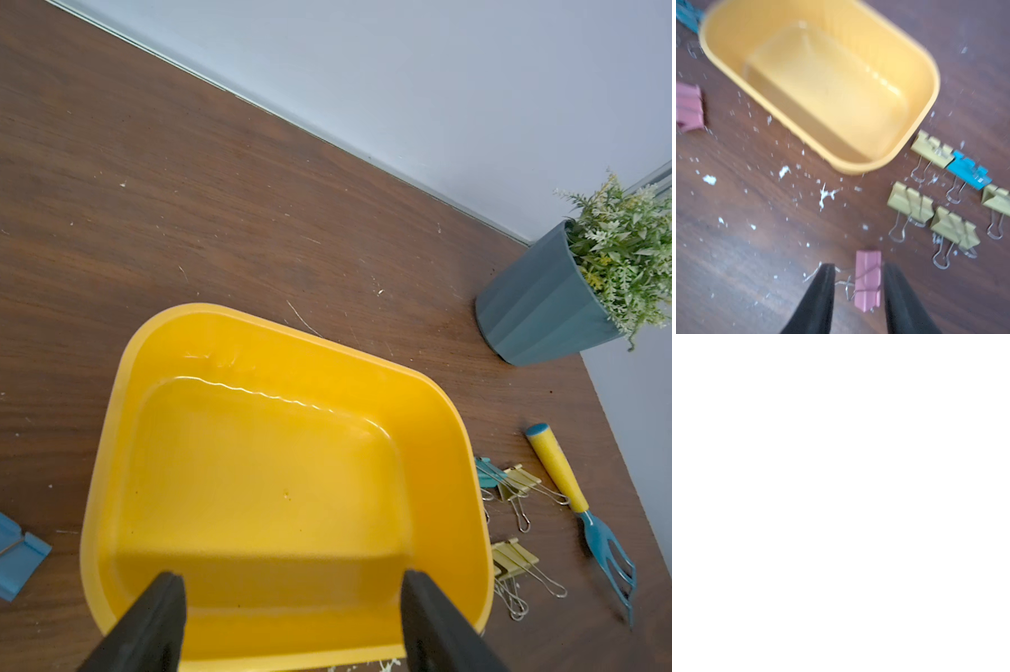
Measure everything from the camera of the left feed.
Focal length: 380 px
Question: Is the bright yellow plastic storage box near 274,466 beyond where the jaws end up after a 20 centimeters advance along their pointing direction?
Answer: No

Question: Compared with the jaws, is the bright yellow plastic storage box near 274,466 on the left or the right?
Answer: Left

